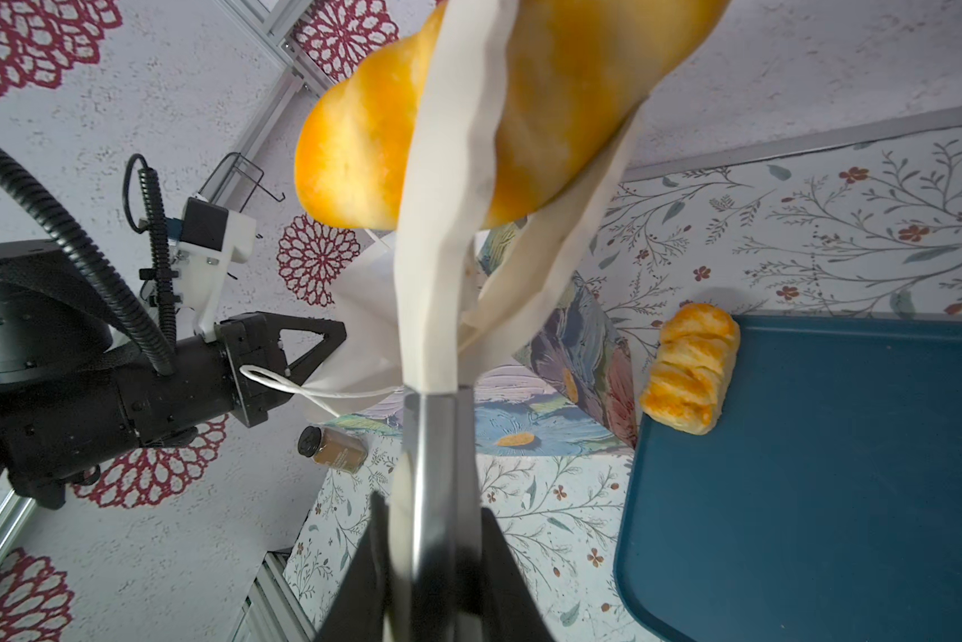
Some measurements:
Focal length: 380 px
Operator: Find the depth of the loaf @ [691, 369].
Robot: 33.6 cm
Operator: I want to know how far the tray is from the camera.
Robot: 27.6 cm
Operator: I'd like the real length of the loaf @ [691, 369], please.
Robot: 11.1 cm
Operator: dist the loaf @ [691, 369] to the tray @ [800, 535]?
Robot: 12.9 cm
